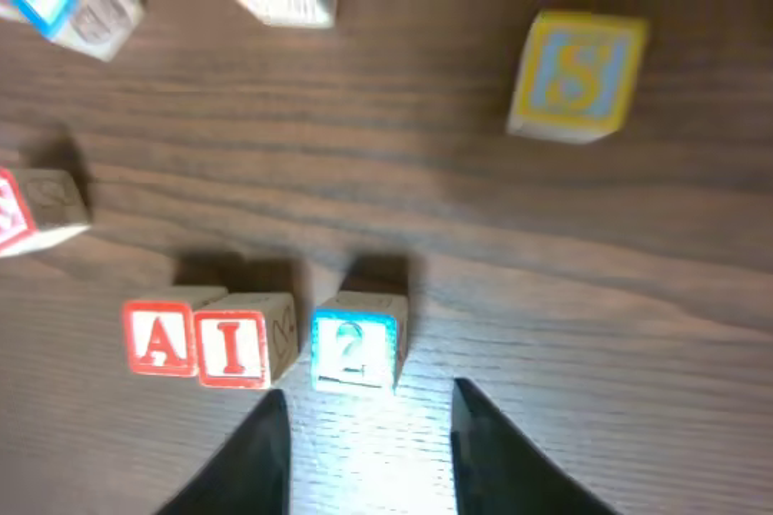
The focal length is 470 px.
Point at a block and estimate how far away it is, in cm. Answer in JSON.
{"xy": [583, 47], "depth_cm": 13.0}
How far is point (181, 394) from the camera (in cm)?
21.6
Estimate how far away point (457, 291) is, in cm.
17.9
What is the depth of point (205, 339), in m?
0.173
